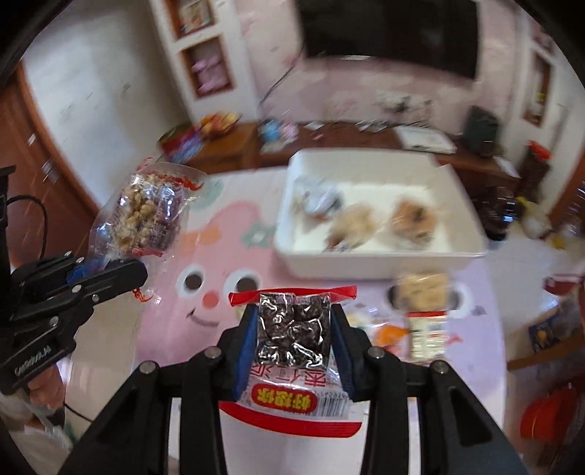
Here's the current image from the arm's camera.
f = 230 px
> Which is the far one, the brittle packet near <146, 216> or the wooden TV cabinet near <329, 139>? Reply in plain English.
The more distant is the wooden TV cabinet.
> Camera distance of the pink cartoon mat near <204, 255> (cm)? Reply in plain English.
That's 41.1 cm.
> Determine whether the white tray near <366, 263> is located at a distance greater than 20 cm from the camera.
yep
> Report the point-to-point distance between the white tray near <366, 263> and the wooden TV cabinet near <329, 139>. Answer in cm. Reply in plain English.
That's roughly 107.3 cm.
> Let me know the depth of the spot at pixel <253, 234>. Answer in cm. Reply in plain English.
Looks like 42.1 cm.
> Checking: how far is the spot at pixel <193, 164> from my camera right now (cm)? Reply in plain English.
Looks like 104.3 cm.
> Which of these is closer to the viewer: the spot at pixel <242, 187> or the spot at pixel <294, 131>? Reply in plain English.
The spot at pixel <242, 187>, by the look of it.
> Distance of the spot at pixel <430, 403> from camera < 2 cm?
nope
